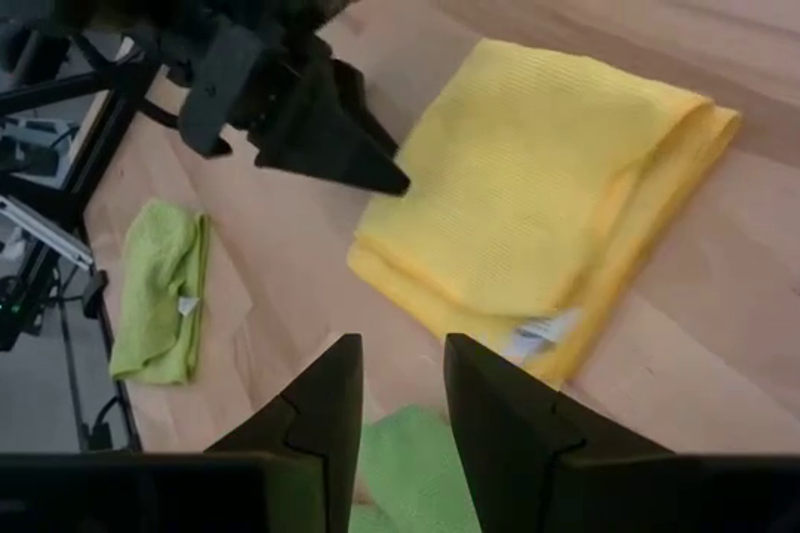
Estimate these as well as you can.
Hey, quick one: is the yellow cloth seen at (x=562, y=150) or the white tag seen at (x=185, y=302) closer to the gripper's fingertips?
yellow cloth
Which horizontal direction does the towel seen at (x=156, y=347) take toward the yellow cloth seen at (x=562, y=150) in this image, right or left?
right
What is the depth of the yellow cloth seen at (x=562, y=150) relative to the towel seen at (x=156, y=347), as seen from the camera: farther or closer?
closer
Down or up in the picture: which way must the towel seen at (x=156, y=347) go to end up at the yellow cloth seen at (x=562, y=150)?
up
